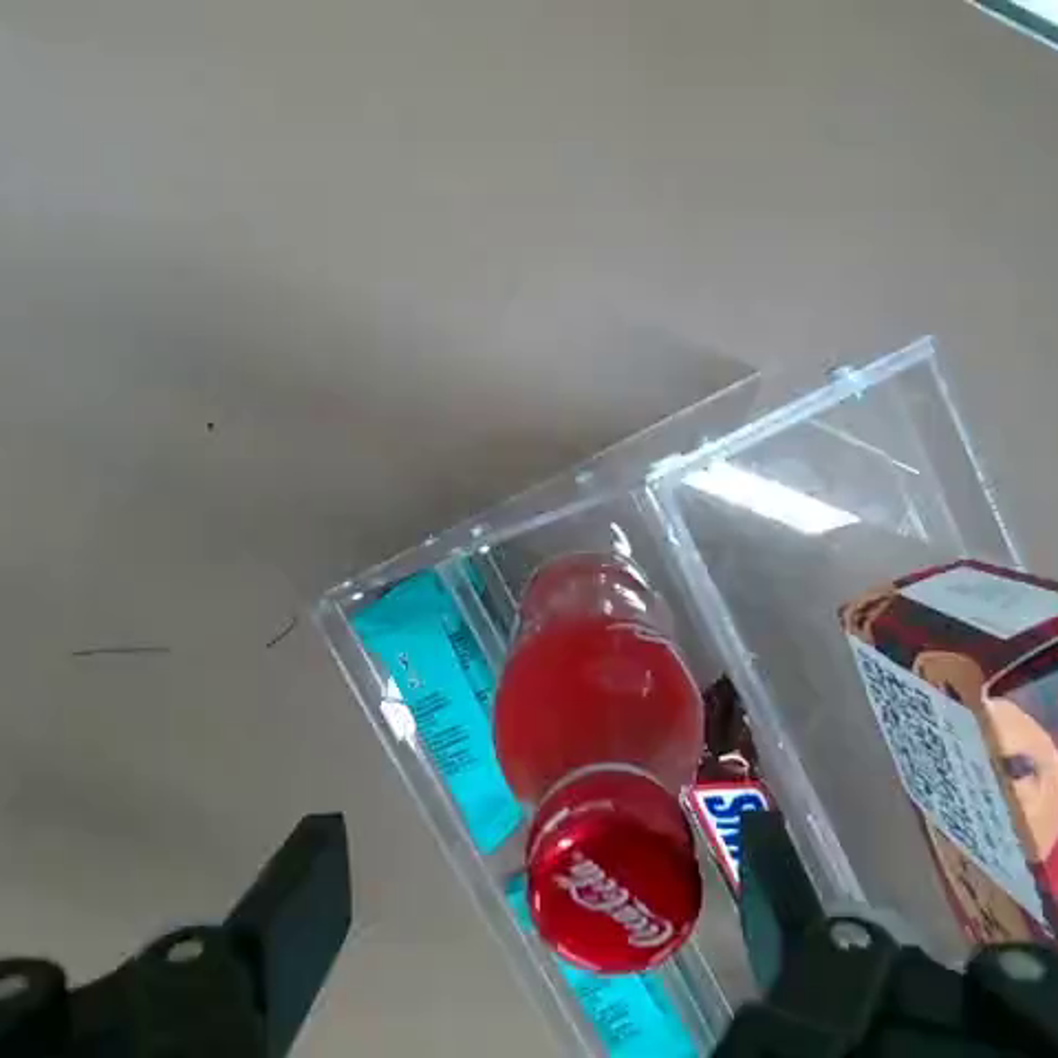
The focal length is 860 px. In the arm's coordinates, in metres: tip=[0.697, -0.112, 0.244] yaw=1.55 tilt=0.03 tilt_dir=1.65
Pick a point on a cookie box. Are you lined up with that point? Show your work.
Cookie box: at (1032, 741)
Going straight down, the gripper lands at: (549, 831)
Error right in the image ≈ 0.091 m
Error up in the image ≈ 0.014 m
Image right, in the arm's axes = (cos(yaw), sin(yaw)) = (cos(1.55), sin(1.55)) = (0.021, 1.000)
Image up, in the arm's axes = (-sin(yaw), cos(yaw)) = (-1.000, 0.021)
Move = error right × image right + error up × image up = 0.091 × (0.021, 1.000) + 0.014 × (-1.000, 0.021) = (-0.012, 0.091) m
New position = tip + move = (0.697, -0.112) + (-0.012, 0.091) = (0.685, -0.021) m
Length of the move = √((-0.012)² + 0.091²) = 0.092 m
Lined up (within 0.02 m)? 0.092 ≥ 0.02, so no
